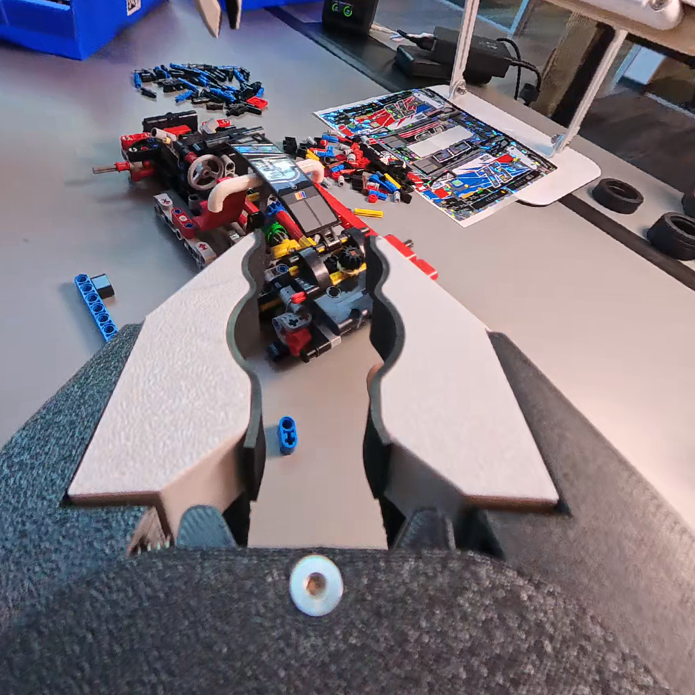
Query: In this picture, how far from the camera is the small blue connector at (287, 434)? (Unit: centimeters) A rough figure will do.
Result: Around 21 centimeters.
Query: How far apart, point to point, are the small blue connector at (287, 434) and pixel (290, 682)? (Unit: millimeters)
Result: Straight line: 163 millimeters.
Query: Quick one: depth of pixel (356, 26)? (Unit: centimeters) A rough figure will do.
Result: The depth is 59 centimeters.
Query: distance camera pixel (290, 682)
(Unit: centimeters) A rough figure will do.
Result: Somewhere near 5 centimeters.
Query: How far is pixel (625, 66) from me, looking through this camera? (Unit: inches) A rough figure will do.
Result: I'd estimate 119 inches.
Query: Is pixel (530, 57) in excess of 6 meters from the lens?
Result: no
